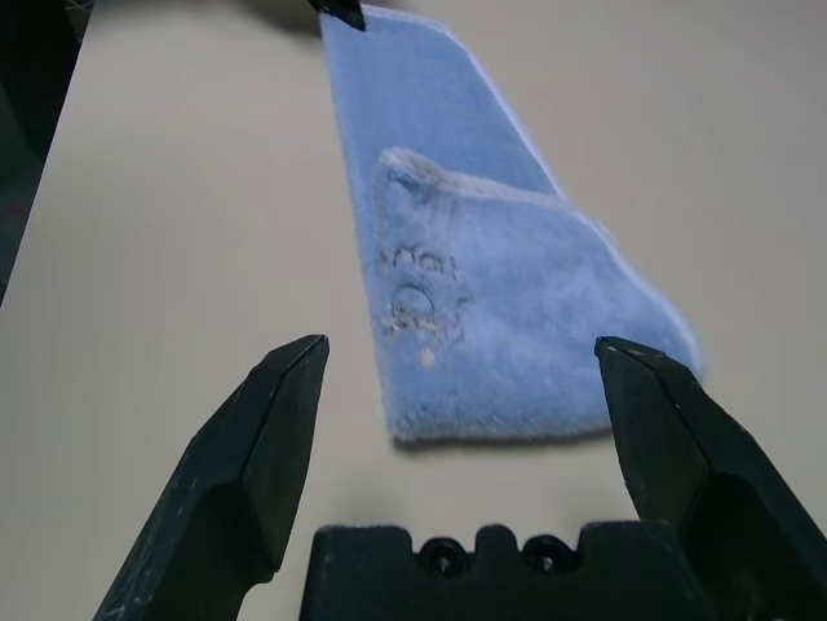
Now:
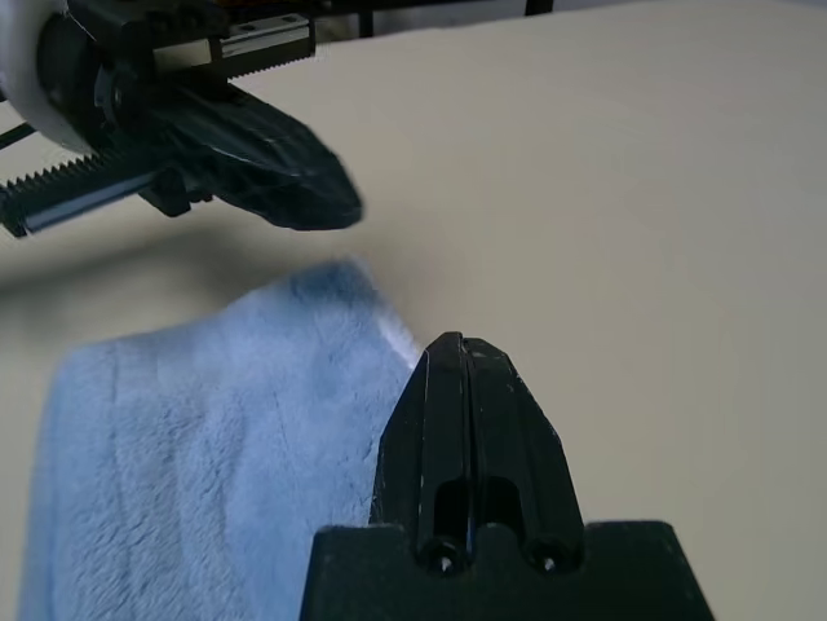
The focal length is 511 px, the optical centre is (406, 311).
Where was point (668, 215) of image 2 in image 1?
[712, 104]
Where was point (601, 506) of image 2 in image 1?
[575, 205]
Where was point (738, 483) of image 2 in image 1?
[670, 226]
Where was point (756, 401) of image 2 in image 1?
[709, 203]
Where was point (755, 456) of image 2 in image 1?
[690, 221]
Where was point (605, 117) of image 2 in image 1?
[699, 34]
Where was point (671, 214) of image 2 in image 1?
[714, 103]
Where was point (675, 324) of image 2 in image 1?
[676, 154]
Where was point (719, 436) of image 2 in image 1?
[671, 206]
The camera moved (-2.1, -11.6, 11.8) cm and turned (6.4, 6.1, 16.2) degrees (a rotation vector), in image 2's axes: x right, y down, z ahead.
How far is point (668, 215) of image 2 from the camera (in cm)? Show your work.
Same point in image 1: (712, 104)
Lens distortion: small
With the camera's turn undone = (712, 104) rotated by (-6.4, -6.1, -16.2) degrees = (577, 113)
Disparity in y = 113 - 215 = -102 px
Pixels from centre = 113 - 311 = -198 px
Depth = (focal length · move down - pixels from centre · move ahead) / disparity = (511 · (-11.6) - (-198) · 11.8) / (-102) = (-5927.6 - (-2336.4)) / (-102) = -3591.2 / (-102) = 35.2 cm
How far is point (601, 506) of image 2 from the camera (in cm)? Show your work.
Same point in image 1: (575, 205)
Lens distortion: small
With the camera's turn undone = (575, 205) rotated by (-6.4, -6.1, -16.2) degrees = (488, 231)
Disparity in y = 231 - 506 = -275 px
Pixels from centre = 231 - 311 = -80 px
Depth = (focal length · move down - pixels from centre · move ahead) / disparity = (511 · (-11.6) - (-80) · 11.8) / (-275) = (-5927.6 - (-944)) / (-275) = -4983.6 / (-275) = 18.1 cm
